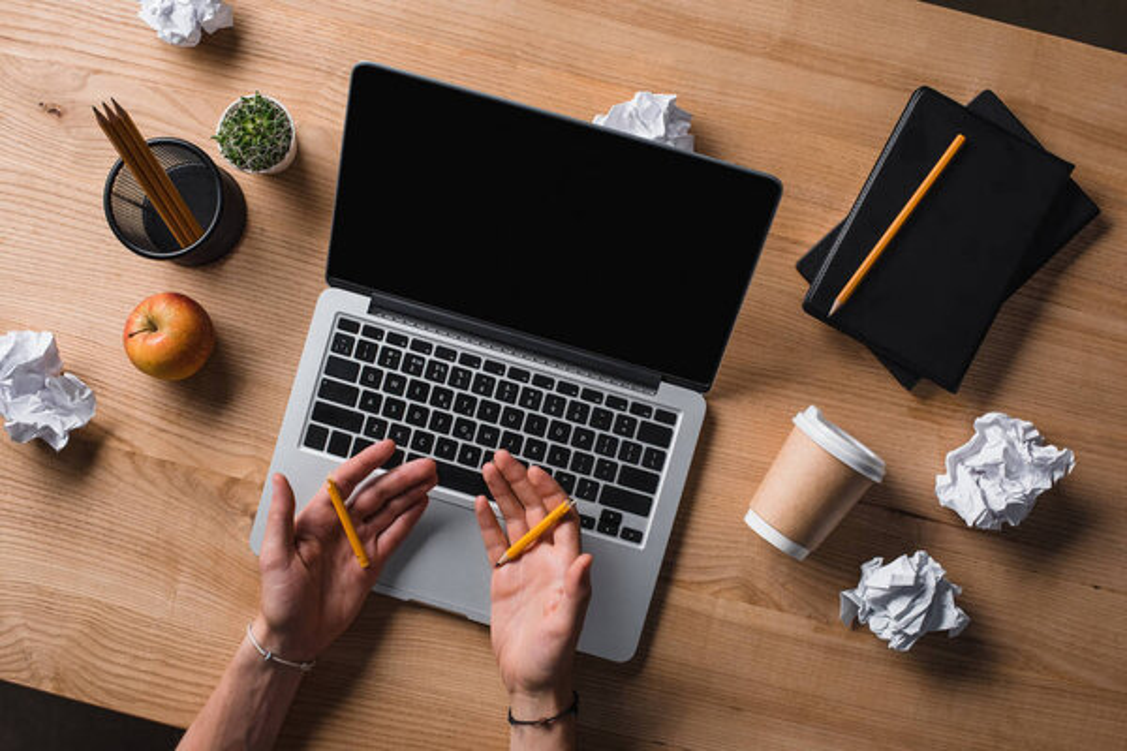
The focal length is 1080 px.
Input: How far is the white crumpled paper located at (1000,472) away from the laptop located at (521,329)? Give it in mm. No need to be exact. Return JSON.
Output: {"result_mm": 391}
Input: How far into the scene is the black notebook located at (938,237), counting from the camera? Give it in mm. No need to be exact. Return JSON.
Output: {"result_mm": 842}
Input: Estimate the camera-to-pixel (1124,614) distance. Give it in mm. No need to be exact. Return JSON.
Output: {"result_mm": 874}
